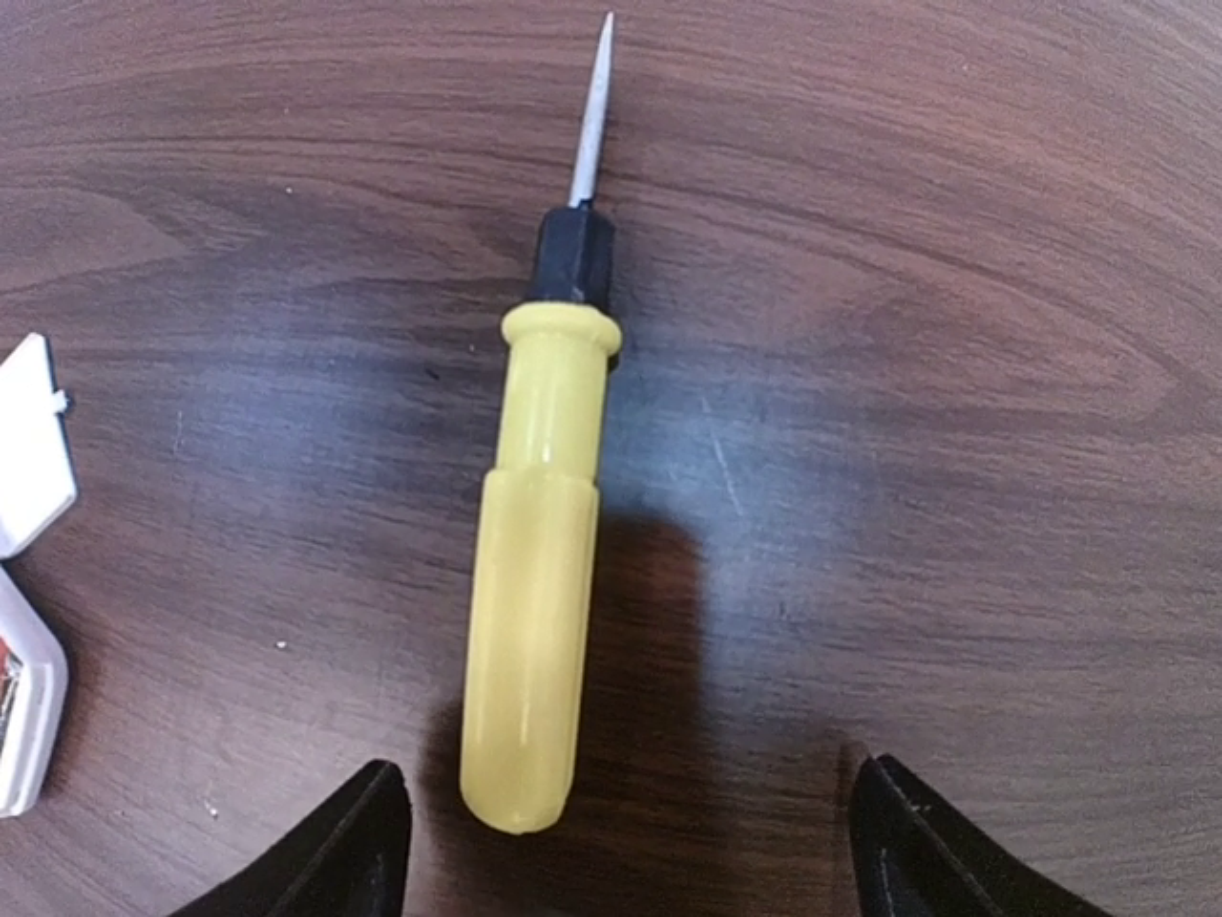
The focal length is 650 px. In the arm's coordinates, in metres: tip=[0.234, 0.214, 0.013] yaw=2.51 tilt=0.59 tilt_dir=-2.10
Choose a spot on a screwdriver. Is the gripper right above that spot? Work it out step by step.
Screwdriver: pixel (541, 495)
Going straight down, the gripper lands at: (633, 787)
Offset right in the picture ≈ -0.010 m
Offset up in the picture ≈ 0.048 m
Picture right, in the arm's axes = (cos(yaw), sin(yaw)) = (cos(2.51), sin(2.51)) = (-0.807, 0.590)
Picture up, in the arm's axes = (-sin(yaw), cos(yaw)) = (-0.590, -0.807)
Move = offset right * picture right + offset up * picture up = -0.010 * (-0.807, 0.590) + 0.048 * (-0.590, -0.807) = (-0.020, -0.045) m
Goal = tip + move = (0.234, 0.214) + (-0.020, -0.045) = (0.214, 0.169) m
Distance to move = sqrt((-0.020)^2 + (-0.045)^2) = 0.049 m
Lined up (within 0.02 m)? 0.049 >= 0.02, so no
